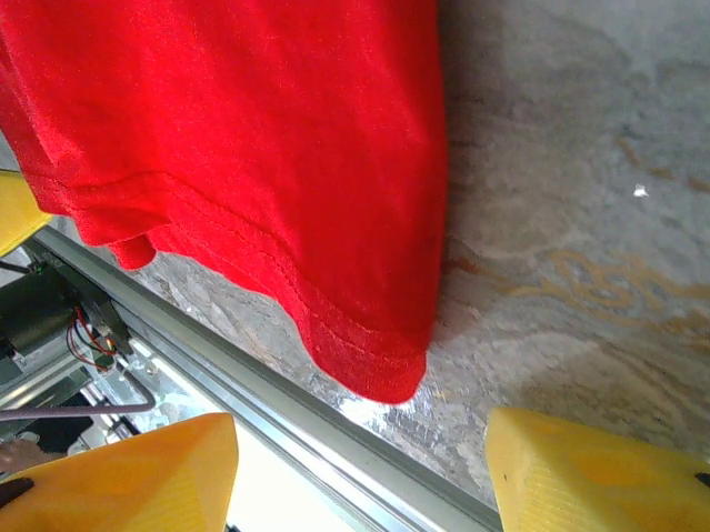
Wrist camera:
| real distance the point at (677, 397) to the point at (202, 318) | 18.1 cm. |
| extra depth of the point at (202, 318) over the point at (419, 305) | 11.8 cm. |
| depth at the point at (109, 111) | 11.4 cm. |
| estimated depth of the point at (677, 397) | 6.5 cm. |
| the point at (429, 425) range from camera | 11.8 cm. |
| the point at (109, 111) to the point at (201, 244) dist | 4.3 cm. |
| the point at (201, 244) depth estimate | 13.0 cm. |
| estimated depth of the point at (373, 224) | 7.8 cm. |
